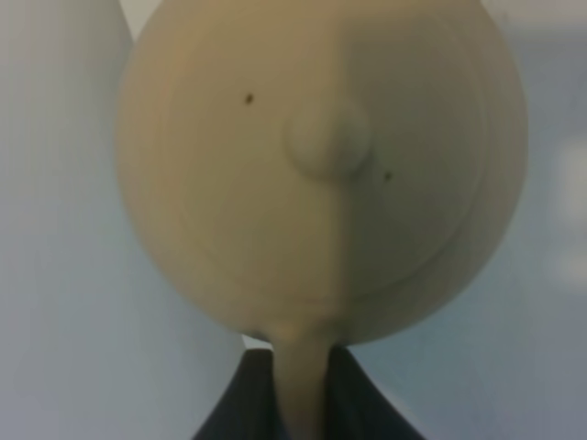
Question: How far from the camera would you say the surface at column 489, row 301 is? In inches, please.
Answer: It's about 7.2 inches away.

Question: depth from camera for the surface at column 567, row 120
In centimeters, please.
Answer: Somewhere near 15.8 centimeters.

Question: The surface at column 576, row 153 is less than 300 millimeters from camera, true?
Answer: yes

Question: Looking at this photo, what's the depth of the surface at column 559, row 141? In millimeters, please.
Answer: 160 millimeters, roughly.

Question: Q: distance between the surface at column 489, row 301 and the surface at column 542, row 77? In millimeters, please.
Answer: They're about 71 millimeters apart.

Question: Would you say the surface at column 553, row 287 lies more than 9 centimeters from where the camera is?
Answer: yes

